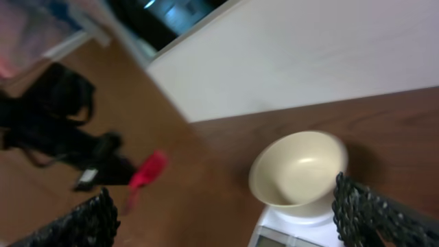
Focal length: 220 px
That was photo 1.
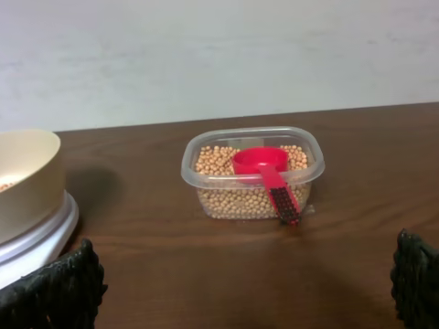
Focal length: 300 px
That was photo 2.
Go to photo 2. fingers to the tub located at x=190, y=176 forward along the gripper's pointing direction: 21 cm
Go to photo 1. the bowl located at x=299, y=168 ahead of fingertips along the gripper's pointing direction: 31 cm
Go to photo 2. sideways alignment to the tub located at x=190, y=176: 5 cm left
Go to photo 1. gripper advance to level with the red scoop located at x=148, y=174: 22 cm
